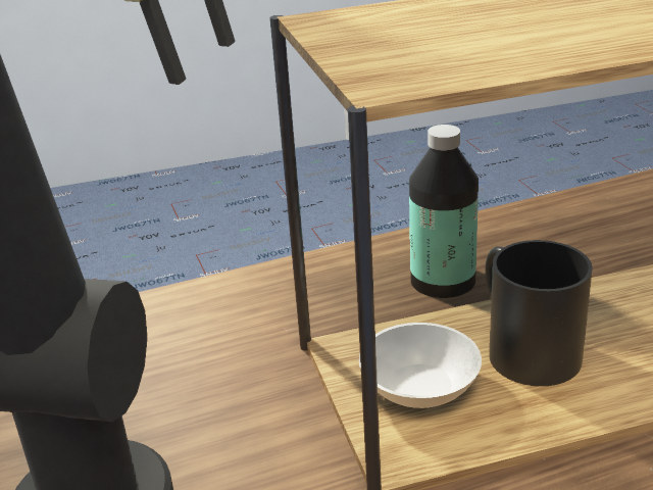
Operator: i need the depth for the bottle at [443, 217]
Report lengths in cm. A rough figure will do. Number only.
Robot: 84
Operator: Distance of the mug at [538, 317] relative to the bowl at [424, 363] in cm? A rough figure will do. Number only.
Robot: 11
Operator: depth from camera for the bowl at [424, 363]
Report lengths in cm. A rough figure will do. Number only.
Robot: 77
Operator: I'd like to know which is nearer the camera: point [594, 292] or the mug at [538, 317].
Robot: mug at [538, 317]
Operator: Is it the case that point [648, 424] lies farther from the camera than point [212, 313]? Reply YES or NO.
Robot: NO
Operator: How far off is point [497, 37] from whoever took this picture in cm? A rough figure will do. Number only.
Robot: 60
